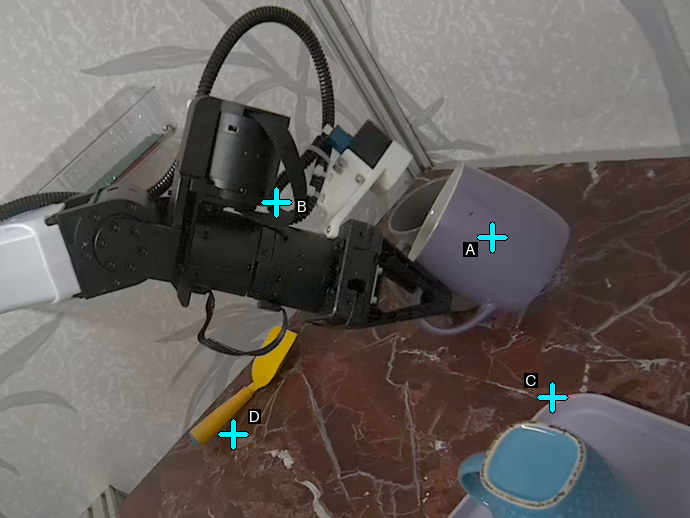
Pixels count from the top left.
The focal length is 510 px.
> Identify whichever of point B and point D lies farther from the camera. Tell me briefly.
The more distant is point D.
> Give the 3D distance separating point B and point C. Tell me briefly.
That's roughly 27.6 cm.
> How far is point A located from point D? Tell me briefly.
Roughly 43.1 cm.
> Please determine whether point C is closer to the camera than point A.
No
